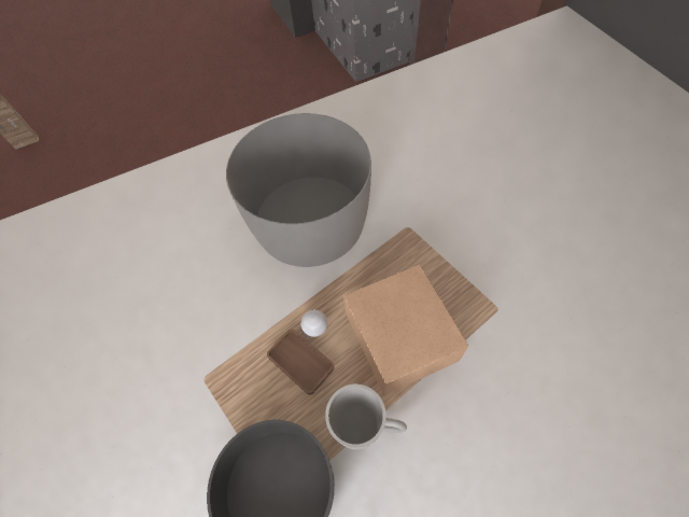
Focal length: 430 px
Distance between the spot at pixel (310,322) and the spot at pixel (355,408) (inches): 5.8
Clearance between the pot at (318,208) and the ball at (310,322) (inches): 3.6
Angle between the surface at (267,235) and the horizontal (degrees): 87
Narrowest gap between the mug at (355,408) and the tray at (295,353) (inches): 1.8
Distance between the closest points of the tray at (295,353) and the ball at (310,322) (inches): 0.3
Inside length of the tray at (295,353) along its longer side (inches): 3.6
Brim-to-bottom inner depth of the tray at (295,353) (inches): 0.4
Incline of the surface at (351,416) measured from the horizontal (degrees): 0
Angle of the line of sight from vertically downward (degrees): 30
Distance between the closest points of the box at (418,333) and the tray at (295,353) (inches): 2.1
